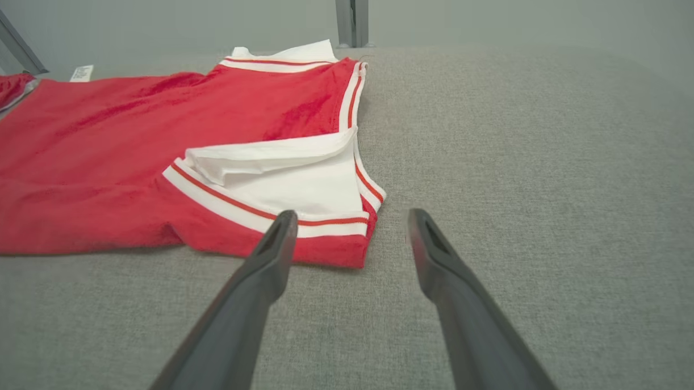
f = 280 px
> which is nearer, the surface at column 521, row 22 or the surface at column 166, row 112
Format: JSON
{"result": "surface at column 166, row 112"}
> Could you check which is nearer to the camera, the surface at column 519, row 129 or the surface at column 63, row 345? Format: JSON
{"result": "surface at column 63, row 345"}
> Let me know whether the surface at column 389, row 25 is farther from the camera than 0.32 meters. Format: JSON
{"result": true}
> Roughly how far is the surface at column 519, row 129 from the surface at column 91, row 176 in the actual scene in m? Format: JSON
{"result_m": 0.378}
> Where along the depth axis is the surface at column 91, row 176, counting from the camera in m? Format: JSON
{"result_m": 0.235}
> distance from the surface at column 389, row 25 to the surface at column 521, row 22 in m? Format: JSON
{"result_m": 0.313}
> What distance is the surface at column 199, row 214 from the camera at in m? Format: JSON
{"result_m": 0.187}
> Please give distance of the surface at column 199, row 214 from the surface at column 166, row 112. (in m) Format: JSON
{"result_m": 0.169}
